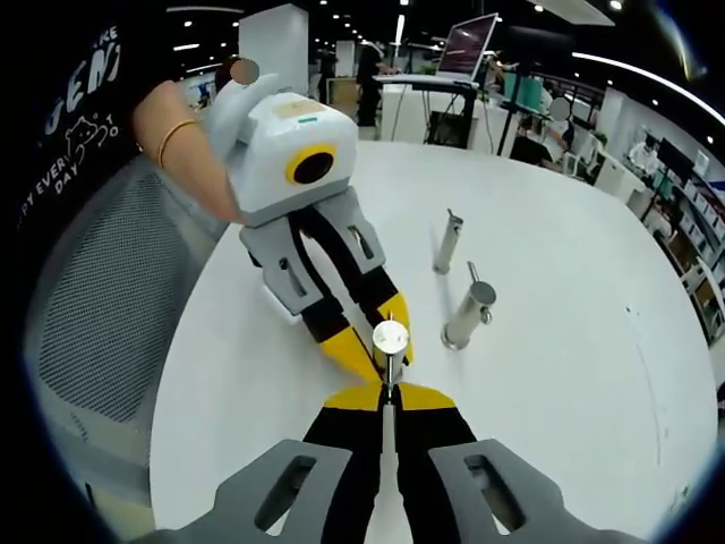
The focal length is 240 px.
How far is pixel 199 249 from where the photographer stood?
0.286 m

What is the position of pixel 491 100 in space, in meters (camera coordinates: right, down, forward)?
(1.071, -1.671, 1.618)

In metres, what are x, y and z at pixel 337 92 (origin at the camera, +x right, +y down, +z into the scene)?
(-0.839, -3.797, 3.806)

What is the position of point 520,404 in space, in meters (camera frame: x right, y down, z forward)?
(0.117, 0.104, 0.151)

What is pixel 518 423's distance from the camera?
5.53 inches

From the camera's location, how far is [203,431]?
0.122m

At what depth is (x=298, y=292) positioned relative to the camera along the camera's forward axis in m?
0.135

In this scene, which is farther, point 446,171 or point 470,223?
point 446,171

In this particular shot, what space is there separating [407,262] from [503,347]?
0.129m

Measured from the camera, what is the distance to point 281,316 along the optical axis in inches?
7.88

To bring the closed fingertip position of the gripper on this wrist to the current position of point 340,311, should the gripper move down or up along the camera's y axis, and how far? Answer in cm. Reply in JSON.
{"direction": "up", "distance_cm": 4.1}

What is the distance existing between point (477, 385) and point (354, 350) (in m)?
0.106

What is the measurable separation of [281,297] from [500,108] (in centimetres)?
219.4

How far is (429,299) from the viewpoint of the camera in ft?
0.718

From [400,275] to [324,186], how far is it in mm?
127

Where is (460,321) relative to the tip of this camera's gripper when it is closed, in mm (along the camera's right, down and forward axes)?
(55, -30, 37)

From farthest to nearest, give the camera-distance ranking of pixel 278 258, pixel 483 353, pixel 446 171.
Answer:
pixel 446 171
pixel 483 353
pixel 278 258

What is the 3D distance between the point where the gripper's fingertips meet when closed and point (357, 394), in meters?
0.035

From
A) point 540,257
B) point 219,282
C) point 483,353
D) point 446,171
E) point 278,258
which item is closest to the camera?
point 278,258

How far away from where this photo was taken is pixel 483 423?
144mm

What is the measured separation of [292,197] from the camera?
0.124 metres

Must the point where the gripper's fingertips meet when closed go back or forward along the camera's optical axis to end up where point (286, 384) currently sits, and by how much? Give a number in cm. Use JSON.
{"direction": "forward", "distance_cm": 3.5}

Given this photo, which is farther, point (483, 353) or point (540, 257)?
point (540, 257)

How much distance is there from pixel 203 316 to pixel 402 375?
19.9 cm

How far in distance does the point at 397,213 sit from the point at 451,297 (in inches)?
5.52

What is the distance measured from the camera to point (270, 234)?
13.3 cm

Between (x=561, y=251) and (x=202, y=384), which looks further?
(x=561, y=251)
